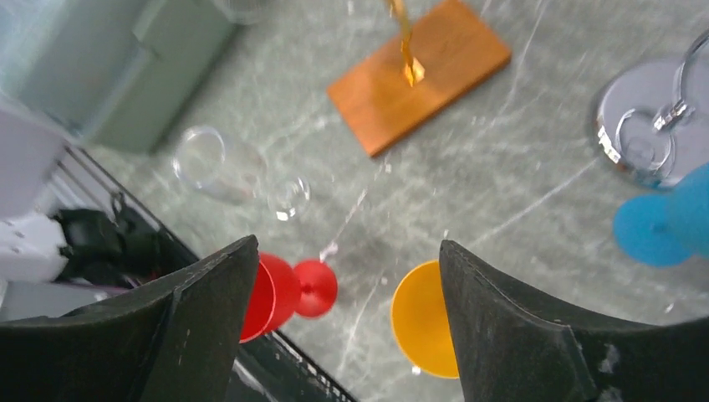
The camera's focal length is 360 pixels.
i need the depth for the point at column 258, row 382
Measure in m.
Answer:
0.466m, roughly.
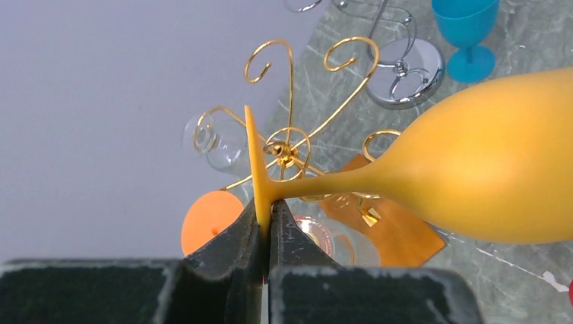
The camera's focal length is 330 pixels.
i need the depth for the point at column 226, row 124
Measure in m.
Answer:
0.394m, roughly.
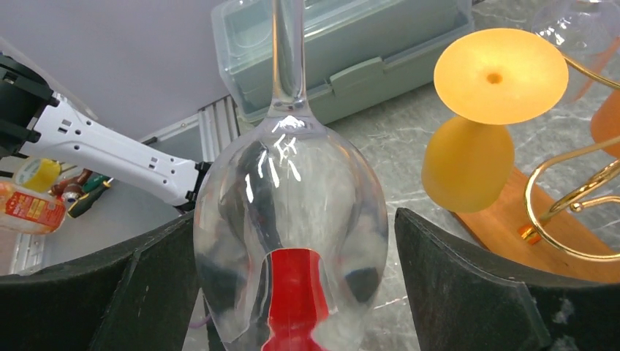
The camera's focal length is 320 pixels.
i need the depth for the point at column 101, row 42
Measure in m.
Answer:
0.571m, roughly.
